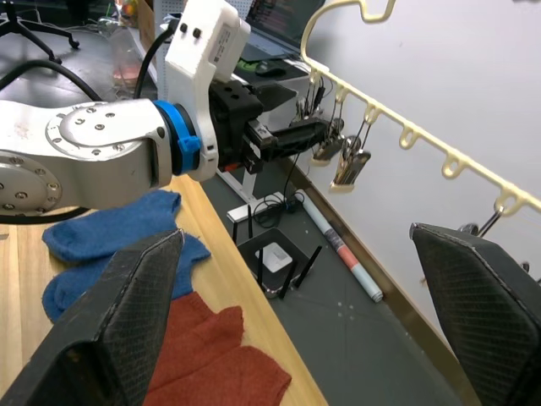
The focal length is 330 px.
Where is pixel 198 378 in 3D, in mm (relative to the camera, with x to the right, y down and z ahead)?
(-71, 174, 319)

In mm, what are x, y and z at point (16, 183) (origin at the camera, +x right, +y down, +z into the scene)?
(-144, -9, 184)

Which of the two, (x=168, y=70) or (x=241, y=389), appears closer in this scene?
(x=168, y=70)

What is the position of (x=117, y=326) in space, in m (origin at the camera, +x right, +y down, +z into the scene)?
(-0.029, 0.024, 0.063)

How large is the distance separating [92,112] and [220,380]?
266 millimetres

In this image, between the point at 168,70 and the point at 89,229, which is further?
the point at 89,229

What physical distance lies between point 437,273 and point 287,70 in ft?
3.639

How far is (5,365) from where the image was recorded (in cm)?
29.4

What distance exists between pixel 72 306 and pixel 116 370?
0.051 ft

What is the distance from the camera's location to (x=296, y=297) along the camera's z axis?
1.160 meters

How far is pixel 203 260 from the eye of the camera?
1.397ft

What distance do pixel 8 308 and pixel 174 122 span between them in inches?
10.93

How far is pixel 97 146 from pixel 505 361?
20.6 cm

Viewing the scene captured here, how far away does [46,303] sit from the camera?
1.098 ft

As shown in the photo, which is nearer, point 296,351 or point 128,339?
point 128,339

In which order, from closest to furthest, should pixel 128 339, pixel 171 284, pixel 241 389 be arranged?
pixel 128 339 < pixel 171 284 < pixel 241 389

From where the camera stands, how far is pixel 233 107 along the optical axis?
0.760 ft

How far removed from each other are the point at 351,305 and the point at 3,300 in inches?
41.81

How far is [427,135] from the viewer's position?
196 mm

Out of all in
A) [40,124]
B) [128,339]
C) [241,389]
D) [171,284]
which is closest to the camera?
[128,339]

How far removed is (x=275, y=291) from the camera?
1.107 metres

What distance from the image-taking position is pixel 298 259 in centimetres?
122.7

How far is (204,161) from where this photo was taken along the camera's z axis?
9.30 inches
